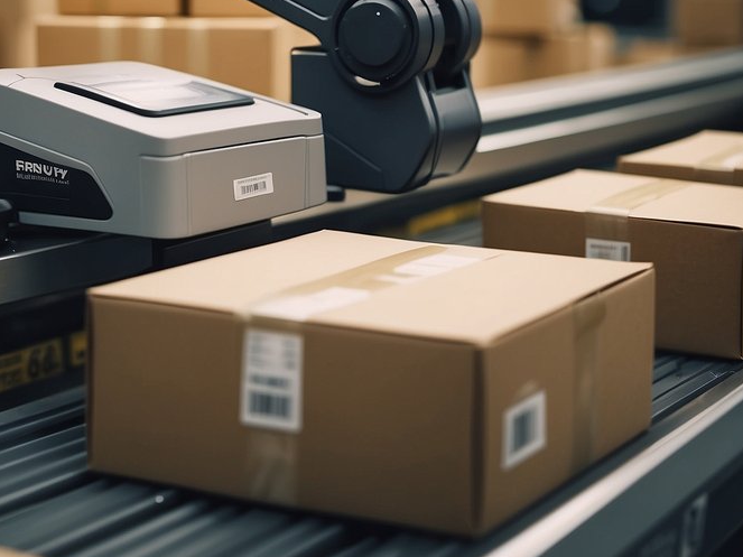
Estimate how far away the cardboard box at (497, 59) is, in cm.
573.4
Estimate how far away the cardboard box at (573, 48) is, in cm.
578.1
